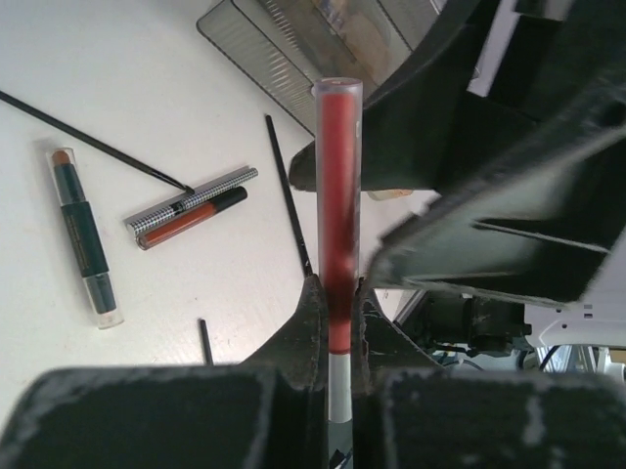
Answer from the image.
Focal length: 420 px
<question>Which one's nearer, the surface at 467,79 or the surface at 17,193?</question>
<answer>the surface at 467,79</answer>
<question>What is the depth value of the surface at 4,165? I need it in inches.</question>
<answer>10.7 in</answer>
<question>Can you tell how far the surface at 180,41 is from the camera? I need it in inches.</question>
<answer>14.5 in</answer>
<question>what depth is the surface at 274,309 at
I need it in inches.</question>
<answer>16.1 in</answer>
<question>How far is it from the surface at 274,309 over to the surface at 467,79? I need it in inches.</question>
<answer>11.4 in</answer>
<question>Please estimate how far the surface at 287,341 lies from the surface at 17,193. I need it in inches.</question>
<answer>10.3 in</answer>
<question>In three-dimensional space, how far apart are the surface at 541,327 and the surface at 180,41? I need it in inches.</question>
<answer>18.5 in</answer>
